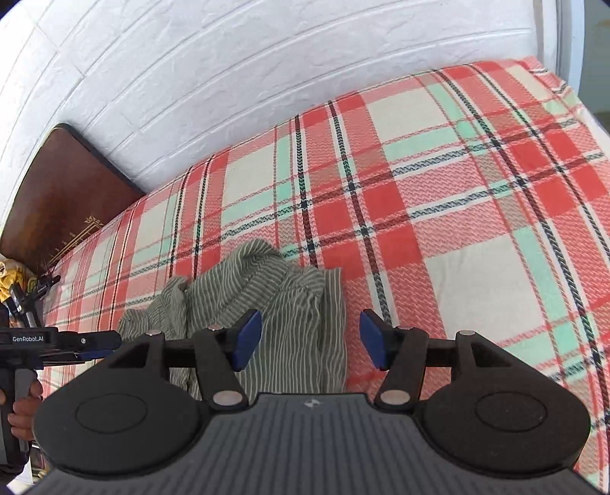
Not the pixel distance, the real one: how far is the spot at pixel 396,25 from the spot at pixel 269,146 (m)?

Somewhere around 0.235 m.

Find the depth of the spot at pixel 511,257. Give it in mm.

169 mm from the camera.

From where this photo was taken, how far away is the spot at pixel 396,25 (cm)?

It's about 27.3 cm away.

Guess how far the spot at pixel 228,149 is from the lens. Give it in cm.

38.7 cm, roughly.

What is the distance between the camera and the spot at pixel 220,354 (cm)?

7.7 cm, roughly.

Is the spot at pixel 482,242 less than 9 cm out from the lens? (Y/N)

N

